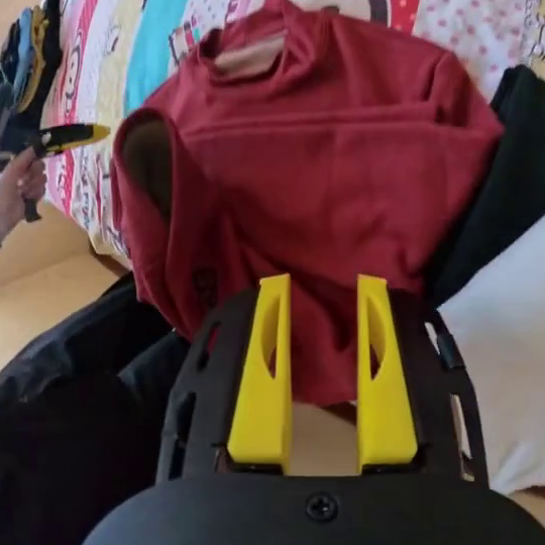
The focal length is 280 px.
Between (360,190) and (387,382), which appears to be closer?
(387,382)

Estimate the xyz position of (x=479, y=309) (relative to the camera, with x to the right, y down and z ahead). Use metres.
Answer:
(0.146, 0.025, 0.164)

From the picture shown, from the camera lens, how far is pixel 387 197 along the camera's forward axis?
206 mm

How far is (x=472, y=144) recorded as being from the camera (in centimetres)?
15.9

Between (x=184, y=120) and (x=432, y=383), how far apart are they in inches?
13.73

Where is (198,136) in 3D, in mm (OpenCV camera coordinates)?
(-82, -143, 282)

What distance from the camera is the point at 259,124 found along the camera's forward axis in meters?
0.25

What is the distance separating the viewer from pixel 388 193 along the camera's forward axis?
20.5 centimetres

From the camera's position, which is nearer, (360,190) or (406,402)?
(406,402)

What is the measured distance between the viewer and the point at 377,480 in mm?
43

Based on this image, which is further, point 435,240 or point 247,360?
point 435,240

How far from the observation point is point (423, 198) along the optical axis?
0.623 ft

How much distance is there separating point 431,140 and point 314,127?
0.10 metres

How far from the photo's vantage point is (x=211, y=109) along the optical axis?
0.28 m

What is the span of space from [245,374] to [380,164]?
19.5 centimetres

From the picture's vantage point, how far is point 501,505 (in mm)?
32

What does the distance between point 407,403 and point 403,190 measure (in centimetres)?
18.0
